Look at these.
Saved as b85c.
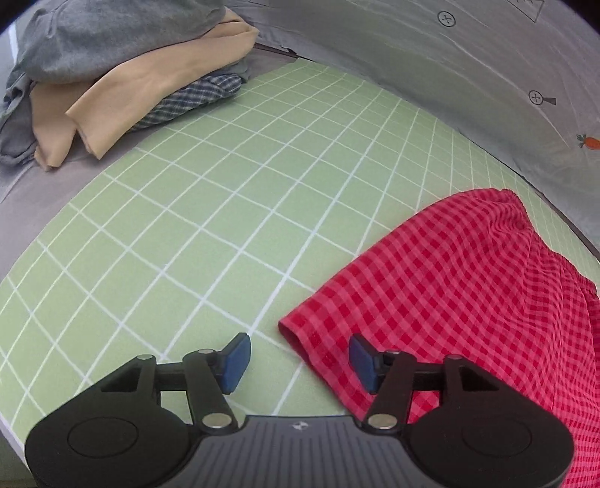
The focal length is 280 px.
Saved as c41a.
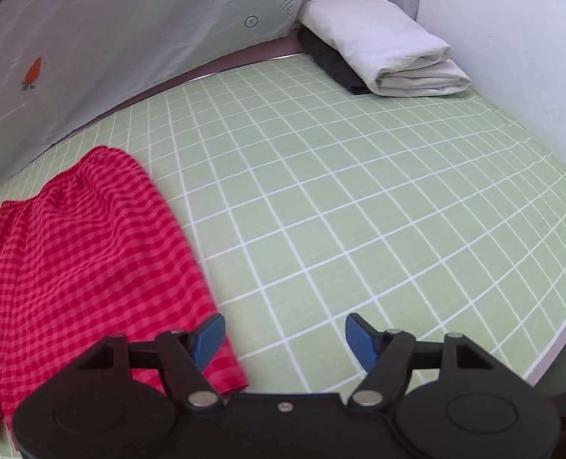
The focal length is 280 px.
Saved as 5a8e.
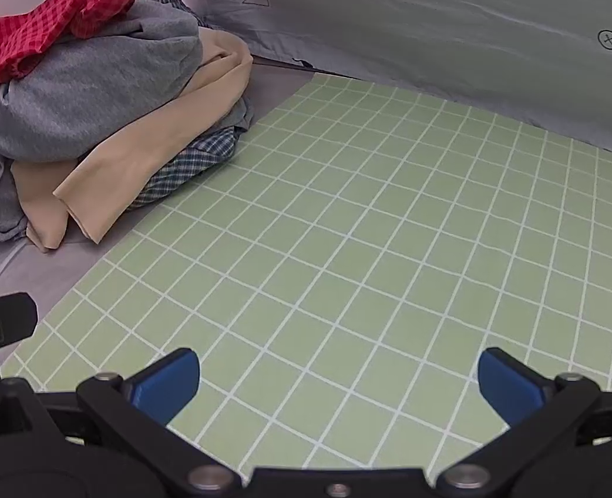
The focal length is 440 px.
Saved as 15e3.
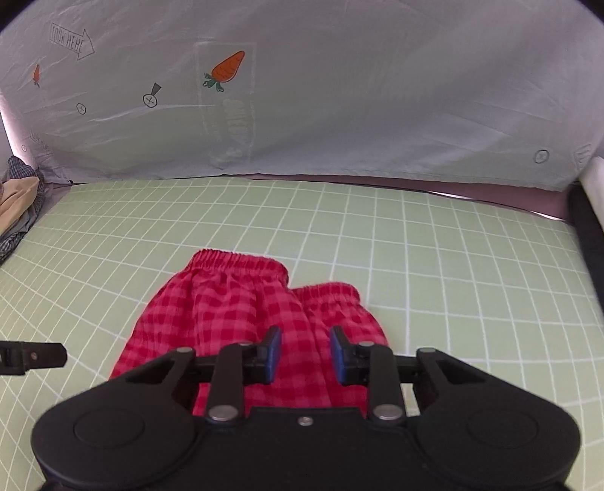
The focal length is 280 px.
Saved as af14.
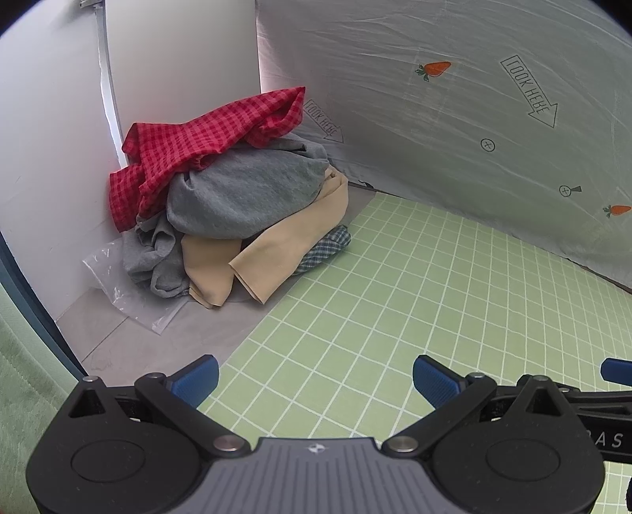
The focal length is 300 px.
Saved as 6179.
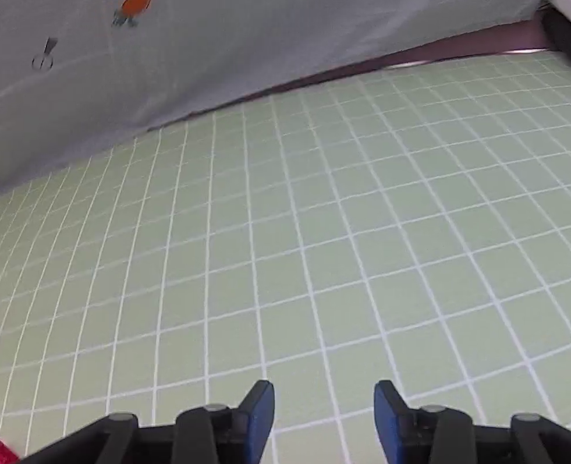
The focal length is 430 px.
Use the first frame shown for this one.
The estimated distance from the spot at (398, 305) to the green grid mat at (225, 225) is 5 inches.
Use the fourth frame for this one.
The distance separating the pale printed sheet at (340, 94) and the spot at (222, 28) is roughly 6 inches.
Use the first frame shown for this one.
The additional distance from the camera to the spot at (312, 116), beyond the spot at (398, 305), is 5 inches.
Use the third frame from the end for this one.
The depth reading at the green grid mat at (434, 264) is 11 inches.
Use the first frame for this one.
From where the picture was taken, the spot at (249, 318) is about 7 inches away.
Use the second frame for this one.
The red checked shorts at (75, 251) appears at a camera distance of 9 inches.
